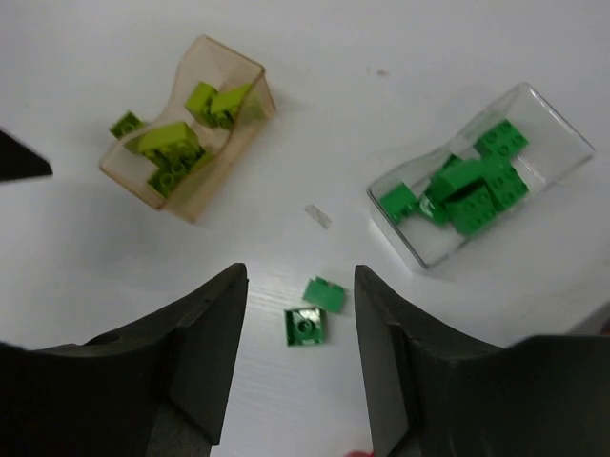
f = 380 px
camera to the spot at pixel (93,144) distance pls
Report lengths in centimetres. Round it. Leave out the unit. 42
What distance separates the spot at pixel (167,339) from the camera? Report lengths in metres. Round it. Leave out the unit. 0.08
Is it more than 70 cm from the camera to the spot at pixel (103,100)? No
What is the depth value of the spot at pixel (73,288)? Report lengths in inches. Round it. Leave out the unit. 15
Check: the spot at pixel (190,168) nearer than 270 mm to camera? No
